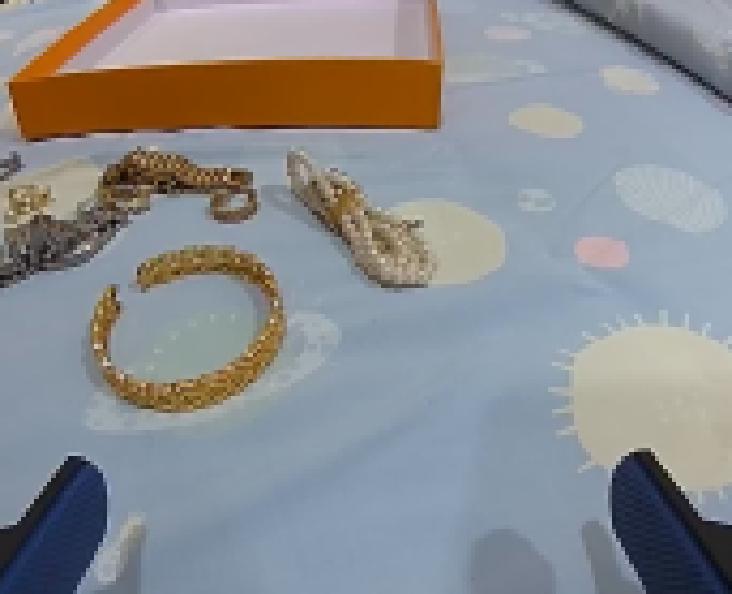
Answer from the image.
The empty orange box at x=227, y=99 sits two hundred fifty-seven millimetres from the camera.
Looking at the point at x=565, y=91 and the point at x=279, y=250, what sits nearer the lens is the point at x=279, y=250.
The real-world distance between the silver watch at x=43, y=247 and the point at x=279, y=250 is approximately eighty-five millimetres.
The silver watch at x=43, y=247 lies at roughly one hundred ninety-eight millimetres from the camera.
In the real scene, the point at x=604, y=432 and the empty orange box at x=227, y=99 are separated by two hundred one millimetres, point to point.
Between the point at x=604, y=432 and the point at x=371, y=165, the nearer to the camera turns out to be the point at x=604, y=432.
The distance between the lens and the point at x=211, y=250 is one hundred ninety-eight millimetres.
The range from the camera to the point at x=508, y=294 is one hundred eighty-six millimetres.
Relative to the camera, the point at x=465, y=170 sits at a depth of two hundred thirty-eight millimetres.
